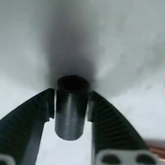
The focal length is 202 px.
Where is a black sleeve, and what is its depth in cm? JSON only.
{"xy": [72, 114], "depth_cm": 12.0}
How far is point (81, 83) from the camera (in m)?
0.124
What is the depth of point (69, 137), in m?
0.131
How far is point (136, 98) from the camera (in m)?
0.127
